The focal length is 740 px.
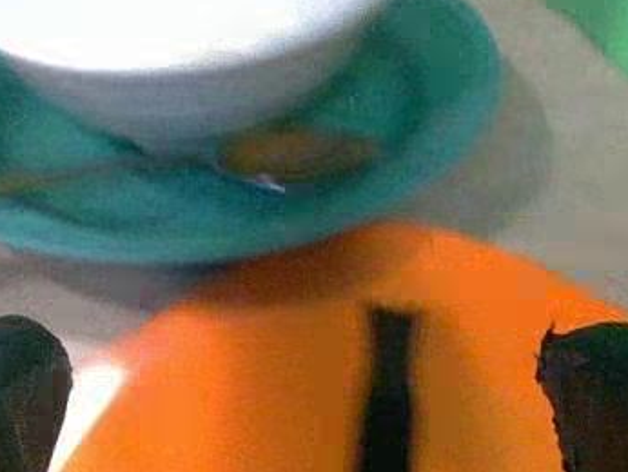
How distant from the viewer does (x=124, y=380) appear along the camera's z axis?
7.35 inches

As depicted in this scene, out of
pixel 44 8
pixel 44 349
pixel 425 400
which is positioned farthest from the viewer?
pixel 44 8

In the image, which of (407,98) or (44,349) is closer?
(44,349)

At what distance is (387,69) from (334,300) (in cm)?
11.0

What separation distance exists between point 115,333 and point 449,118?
4.82 inches

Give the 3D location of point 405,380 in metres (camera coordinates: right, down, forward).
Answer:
(0.024, 0.038, 0.191)

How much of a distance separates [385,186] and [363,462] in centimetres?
8.0

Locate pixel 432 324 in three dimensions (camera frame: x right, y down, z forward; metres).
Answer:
(0.032, 0.024, 0.203)

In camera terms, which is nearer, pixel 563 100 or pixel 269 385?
pixel 269 385

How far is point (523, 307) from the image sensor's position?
210 millimetres

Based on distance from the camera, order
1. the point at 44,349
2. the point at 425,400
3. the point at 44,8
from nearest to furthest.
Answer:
1. the point at 44,349
2. the point at 425,400
3. the point at 44,8

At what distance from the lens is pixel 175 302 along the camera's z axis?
0.210m

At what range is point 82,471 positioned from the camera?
17.0 centimetres

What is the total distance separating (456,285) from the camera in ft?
0.699

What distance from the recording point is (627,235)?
0.243 meters

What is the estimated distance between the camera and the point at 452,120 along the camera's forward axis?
23.7cm

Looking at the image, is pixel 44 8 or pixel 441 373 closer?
pixel 441 373

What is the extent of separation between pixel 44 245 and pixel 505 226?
0.470ft

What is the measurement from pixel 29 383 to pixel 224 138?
157 mm

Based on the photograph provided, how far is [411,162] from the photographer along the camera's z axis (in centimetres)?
22.4

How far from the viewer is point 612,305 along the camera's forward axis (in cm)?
21.8

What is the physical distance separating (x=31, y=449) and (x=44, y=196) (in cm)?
16.5

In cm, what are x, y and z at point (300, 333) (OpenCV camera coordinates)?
(-0.4, 2.6, 19.9)
